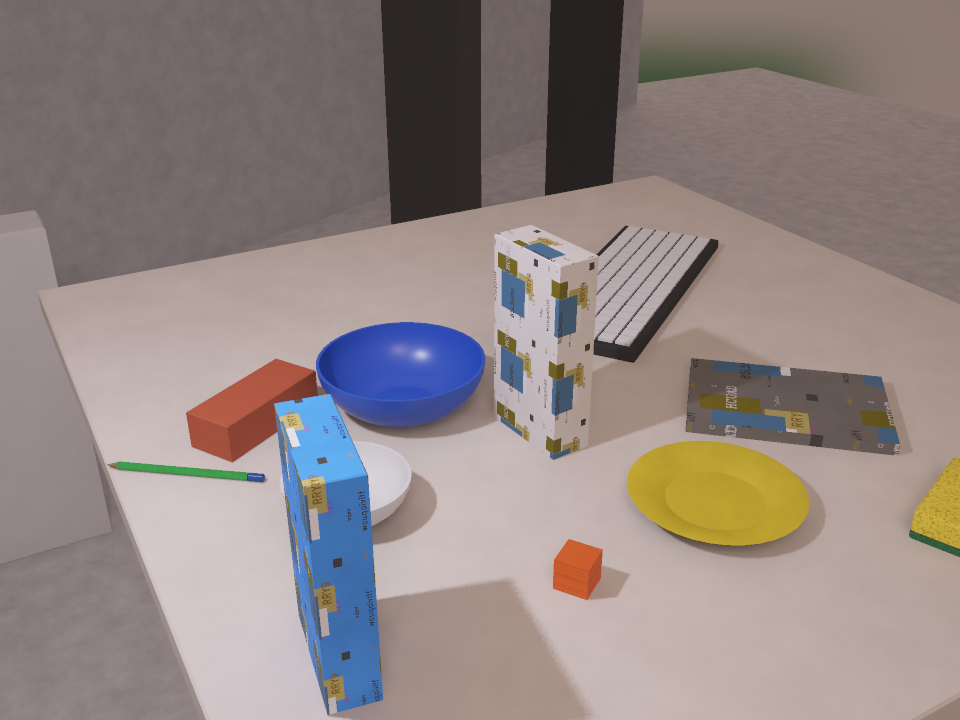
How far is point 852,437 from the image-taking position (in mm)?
881

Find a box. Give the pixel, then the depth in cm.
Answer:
(544, 338), 83.0 cm

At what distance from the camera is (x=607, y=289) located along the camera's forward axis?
45.54 inches

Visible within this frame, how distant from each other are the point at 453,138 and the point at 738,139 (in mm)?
2833

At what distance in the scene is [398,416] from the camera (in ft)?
2.86

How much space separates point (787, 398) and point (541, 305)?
283 millimetres

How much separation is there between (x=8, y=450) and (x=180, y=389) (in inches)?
47.85

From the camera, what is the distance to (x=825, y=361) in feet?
3.39

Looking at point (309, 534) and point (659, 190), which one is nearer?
point (309, 534)

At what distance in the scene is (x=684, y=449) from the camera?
2.828 ft

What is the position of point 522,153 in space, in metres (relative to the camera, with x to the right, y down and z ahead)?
(0.206, -1.002, 4.796)

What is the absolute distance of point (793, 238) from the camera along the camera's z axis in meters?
1.35

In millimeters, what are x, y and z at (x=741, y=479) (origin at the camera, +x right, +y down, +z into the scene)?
(222, 101, 837)

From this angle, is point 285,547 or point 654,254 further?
point 654,254

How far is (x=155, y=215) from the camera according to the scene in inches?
132.45

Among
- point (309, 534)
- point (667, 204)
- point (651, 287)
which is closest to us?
point (309, 534)

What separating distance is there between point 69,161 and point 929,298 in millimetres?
2670

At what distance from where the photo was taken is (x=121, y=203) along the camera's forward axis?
324.8 cm

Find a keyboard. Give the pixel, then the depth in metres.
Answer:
(642, 286), 1.167 metres
